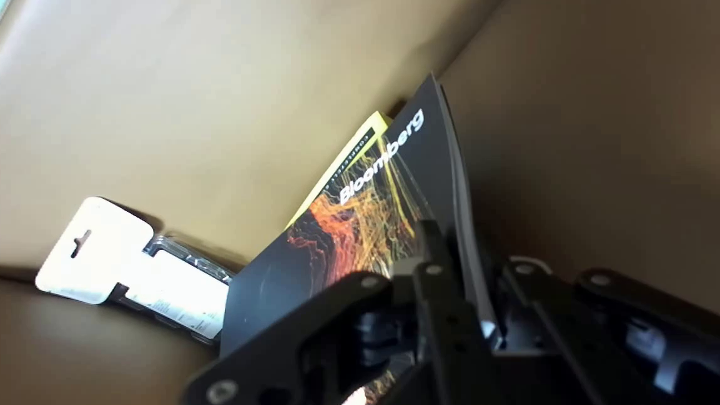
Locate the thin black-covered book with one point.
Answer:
(352, 234)

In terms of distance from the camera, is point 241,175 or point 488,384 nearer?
point 488,384

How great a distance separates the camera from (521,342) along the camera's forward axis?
0.384ft

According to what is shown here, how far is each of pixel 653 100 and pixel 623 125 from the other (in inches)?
0.65

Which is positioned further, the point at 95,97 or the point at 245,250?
the point at 245,250

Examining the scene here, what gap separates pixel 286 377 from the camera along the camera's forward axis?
0.089 metres

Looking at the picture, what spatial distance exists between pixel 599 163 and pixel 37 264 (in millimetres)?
445

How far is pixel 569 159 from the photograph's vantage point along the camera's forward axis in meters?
0.235

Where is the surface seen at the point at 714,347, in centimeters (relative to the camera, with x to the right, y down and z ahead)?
(7.5, 3.1, 9.5)

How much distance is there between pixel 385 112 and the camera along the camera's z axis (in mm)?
398

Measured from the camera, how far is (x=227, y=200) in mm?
415

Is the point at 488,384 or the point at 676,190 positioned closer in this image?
the point at 488,384

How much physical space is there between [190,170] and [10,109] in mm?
124

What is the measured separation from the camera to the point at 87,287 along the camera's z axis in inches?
16.34

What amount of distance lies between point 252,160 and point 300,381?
12.85 inches

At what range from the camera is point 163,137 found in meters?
0.368

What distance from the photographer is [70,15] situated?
304 millimetres

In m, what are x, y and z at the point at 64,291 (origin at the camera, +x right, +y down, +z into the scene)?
(-0.259, 0.078, 0.409)
